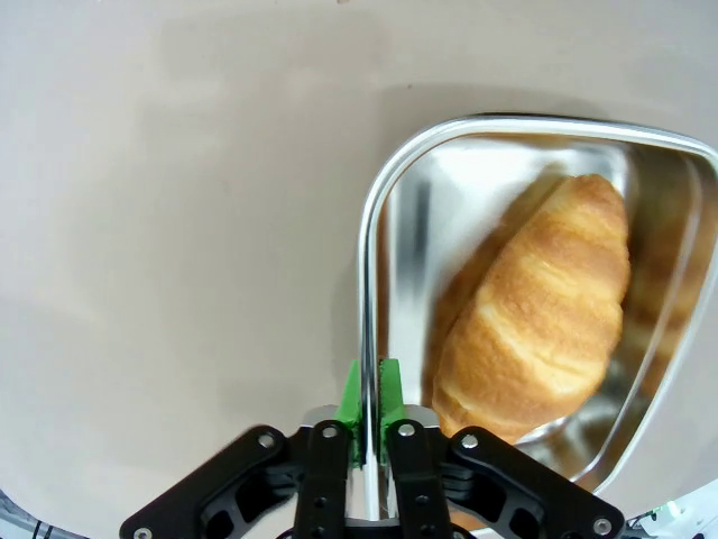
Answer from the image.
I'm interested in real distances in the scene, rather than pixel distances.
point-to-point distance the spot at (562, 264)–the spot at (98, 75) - 7.2 inches
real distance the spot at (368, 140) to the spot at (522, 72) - 2.5 inches
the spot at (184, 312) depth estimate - 6.7 inches
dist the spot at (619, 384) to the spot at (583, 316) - 3.4 inches
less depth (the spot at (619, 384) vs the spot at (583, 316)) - the spot at (583, 316)
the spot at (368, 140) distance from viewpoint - 5.5 inches
